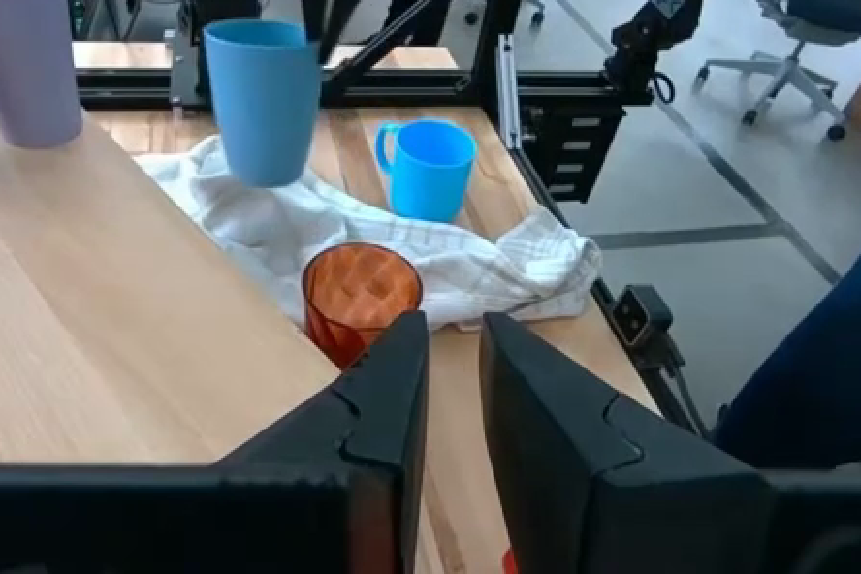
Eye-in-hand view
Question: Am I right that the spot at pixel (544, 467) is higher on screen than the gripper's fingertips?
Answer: No.

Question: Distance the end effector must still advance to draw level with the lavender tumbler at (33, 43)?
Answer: 351mm ahead.

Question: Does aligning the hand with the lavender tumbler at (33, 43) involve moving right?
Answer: No.

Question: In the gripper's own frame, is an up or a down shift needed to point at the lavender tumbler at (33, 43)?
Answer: Move the gripper up.

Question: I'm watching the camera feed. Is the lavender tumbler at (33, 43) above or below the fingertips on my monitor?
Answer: The lavender tumbler at (33, 43) appears above the fingertips in the picture.

